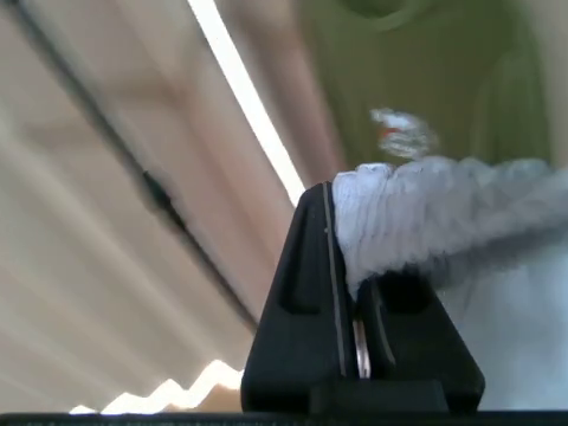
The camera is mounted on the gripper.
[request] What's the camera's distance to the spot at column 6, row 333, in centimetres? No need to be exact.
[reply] 108 centimetres
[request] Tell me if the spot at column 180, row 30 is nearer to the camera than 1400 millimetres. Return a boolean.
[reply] true
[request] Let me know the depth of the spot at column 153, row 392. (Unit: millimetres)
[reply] 1316 millimetres
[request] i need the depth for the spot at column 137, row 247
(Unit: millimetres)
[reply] 903 millimetres
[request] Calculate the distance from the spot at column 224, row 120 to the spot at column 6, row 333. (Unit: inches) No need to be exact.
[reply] 35 inches
